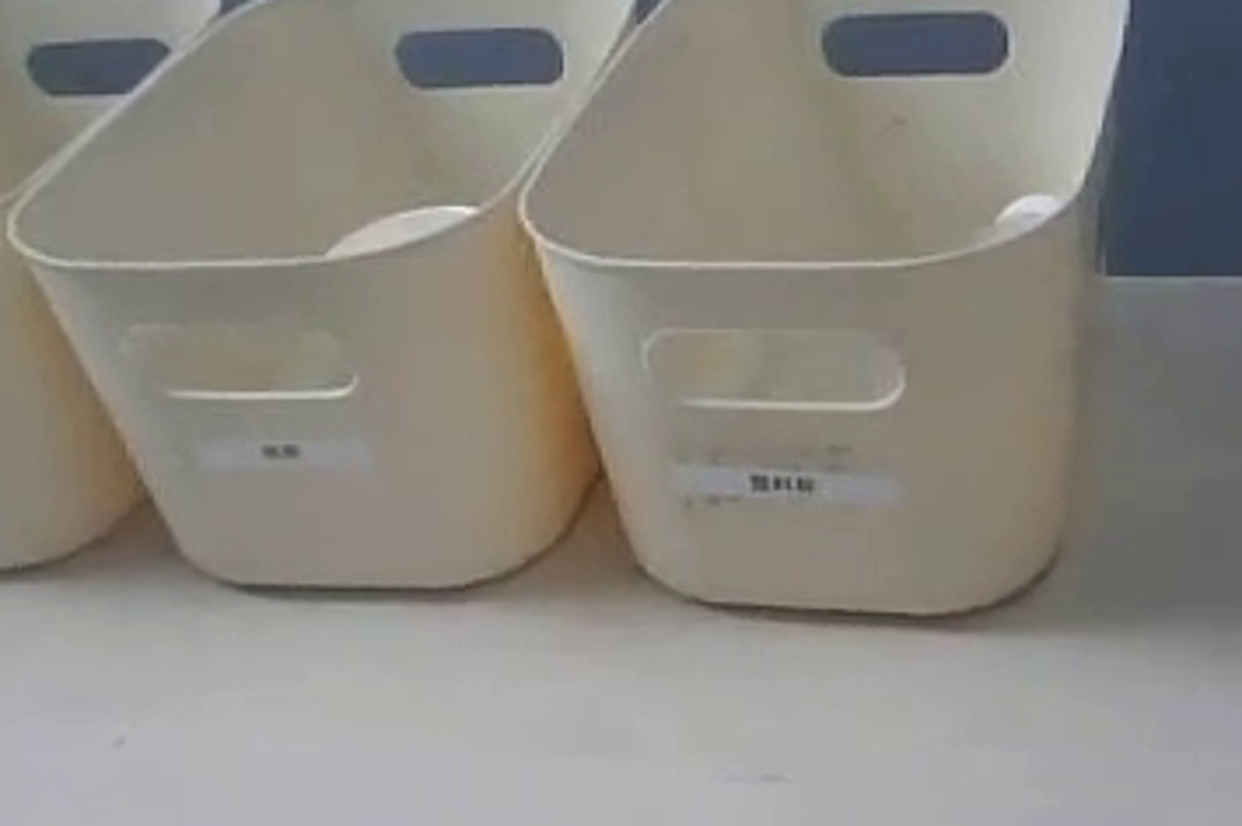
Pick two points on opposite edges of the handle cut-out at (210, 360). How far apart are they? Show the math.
Actual size ≈ 6.9 cm
Opposite edges: (134, 360), (348, 360)
Size in pixels = 348 − 134 = 214 px
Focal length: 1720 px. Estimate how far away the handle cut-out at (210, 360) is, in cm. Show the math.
Distance from the camera = focal length × actual size / size in pixels = 1720 × 6.9 / 214 = 55.5 cm
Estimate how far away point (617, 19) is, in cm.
68.5
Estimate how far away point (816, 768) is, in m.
0.522
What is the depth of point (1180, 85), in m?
0.969
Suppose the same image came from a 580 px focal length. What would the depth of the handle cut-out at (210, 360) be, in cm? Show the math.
Distance from the camera = focal length × actual size / size in pixels = 580 × 6.9 / 214 = 18.7 cm
